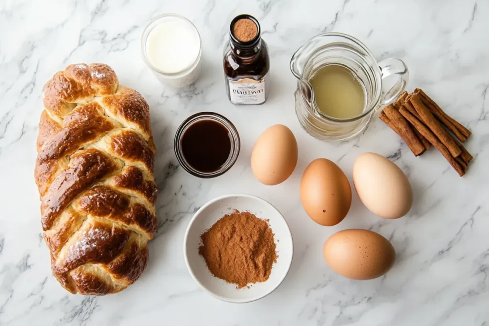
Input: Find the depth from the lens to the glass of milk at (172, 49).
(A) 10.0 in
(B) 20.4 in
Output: (B) 20.4 in
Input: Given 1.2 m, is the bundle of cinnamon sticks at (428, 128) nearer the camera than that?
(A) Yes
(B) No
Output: (A) Yes
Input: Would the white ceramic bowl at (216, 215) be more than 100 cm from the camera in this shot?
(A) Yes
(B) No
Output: (B) No
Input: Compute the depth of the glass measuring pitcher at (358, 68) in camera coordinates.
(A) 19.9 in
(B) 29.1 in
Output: (A) 19.9 in
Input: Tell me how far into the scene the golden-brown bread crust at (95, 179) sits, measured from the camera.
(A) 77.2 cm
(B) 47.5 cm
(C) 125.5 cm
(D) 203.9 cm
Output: (B) 47.5 cm
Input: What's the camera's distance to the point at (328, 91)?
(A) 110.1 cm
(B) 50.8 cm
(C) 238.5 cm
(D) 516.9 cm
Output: (B) 50.8 cm
